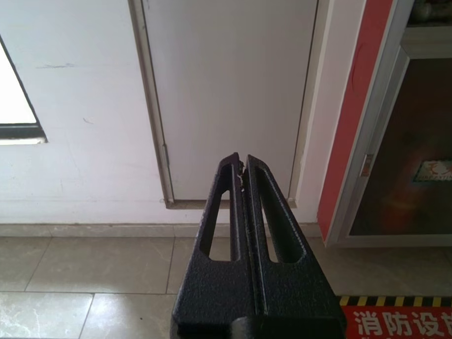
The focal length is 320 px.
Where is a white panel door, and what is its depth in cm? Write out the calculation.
Position in the image: (232, 86)
Edges: (157, 99), (302, 99)
Size in pixels = 302 - 157 = 145 px
True size ≈ 49.8 cm
Distance from the camera = focal length · true size / size in pixels = 320 · 49.8 / 145 = 109.9 cm
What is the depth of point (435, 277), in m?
1.308
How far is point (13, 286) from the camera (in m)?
1.356
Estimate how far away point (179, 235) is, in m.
1.517
